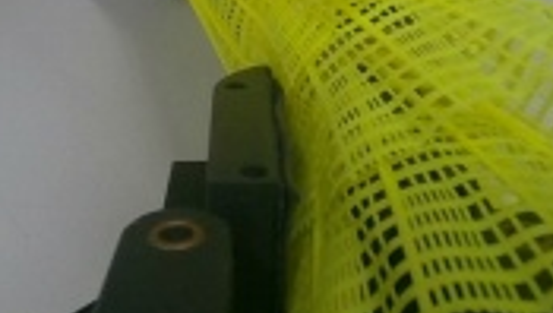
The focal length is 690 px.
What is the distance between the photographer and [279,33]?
94 millimetres

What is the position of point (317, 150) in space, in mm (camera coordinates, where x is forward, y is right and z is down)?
(84, 5, -1)

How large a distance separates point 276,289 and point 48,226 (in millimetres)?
63

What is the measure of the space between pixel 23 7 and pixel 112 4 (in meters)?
0.02

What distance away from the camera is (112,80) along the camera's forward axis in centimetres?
13.9

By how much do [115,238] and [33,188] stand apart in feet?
0.06

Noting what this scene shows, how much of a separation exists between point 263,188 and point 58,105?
0.238 ft

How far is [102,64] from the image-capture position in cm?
14.0

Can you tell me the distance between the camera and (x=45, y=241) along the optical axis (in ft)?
0.40

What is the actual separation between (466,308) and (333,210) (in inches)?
0.76

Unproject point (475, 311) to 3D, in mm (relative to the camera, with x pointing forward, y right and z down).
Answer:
(66, 18, 14)

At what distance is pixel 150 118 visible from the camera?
136 mm

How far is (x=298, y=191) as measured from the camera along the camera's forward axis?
0.272 feet

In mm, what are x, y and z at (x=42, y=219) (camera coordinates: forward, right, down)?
(124, -42, 11)

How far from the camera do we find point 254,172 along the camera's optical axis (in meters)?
0.08

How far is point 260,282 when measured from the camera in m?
0.08

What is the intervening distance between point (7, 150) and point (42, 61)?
0.069ft

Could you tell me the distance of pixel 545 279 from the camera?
0.225ft
